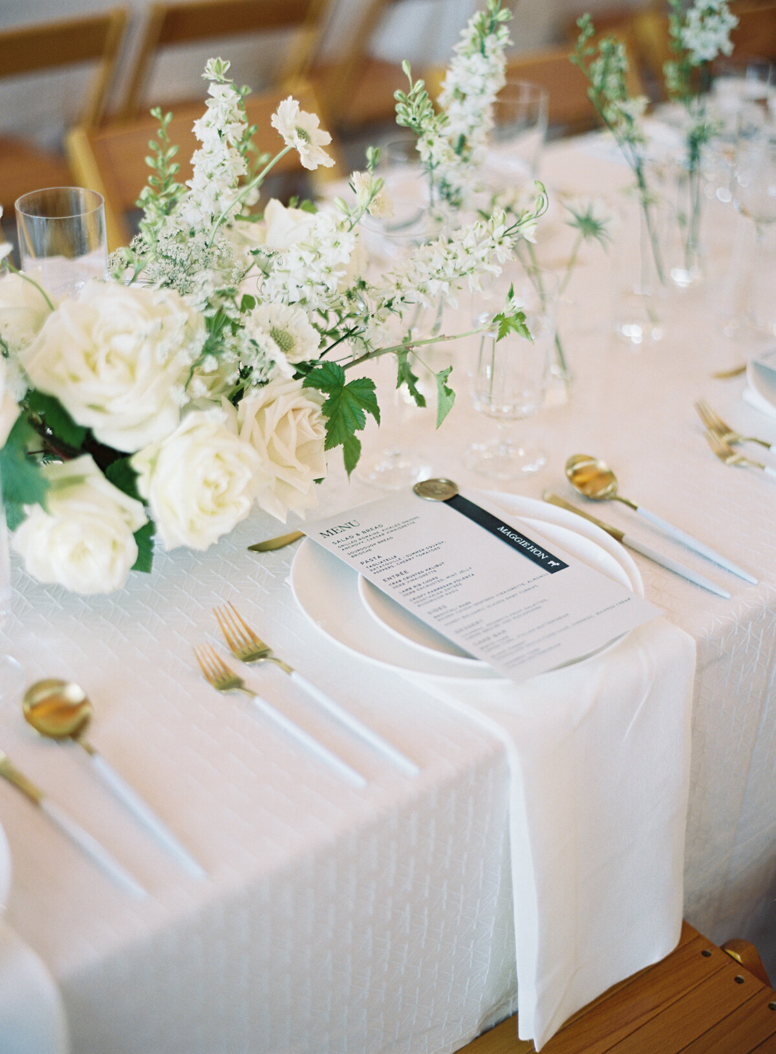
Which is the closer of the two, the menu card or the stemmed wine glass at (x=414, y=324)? the menu card
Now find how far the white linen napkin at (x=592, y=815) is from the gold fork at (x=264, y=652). 25.0 cm
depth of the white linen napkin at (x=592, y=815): 107.1 cm
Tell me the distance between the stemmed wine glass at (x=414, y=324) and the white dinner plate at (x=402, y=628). 34.9 cm
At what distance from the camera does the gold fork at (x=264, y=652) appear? 106.8 cm
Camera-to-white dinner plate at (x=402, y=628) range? 109.0 cm
